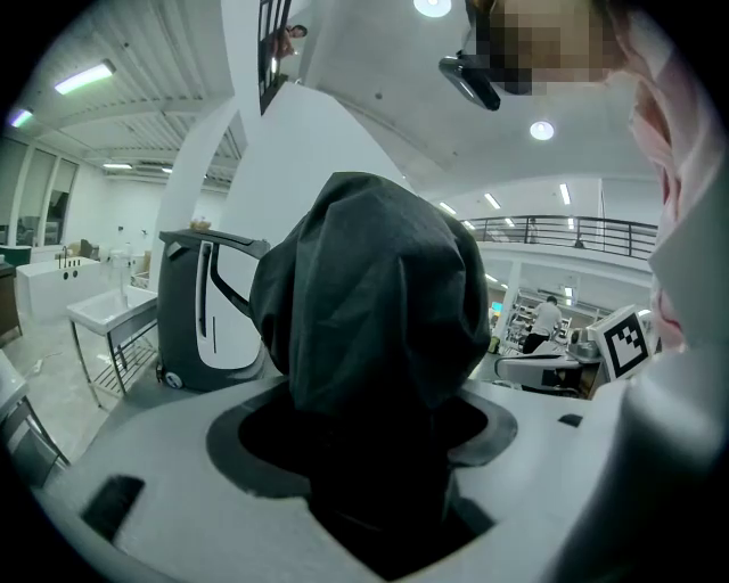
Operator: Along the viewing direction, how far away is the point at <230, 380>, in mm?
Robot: The point at <230, 380> sits about 884 mm away.
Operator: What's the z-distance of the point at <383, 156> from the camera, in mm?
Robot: 2364 mm or so.
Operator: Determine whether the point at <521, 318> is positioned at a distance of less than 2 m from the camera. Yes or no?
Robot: No.
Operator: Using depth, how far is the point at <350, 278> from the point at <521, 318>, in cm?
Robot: It comes to 543.5 cm.
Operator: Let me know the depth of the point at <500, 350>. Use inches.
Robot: Estimated at 144.1 in.
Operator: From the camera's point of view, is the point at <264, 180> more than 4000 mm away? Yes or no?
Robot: No.
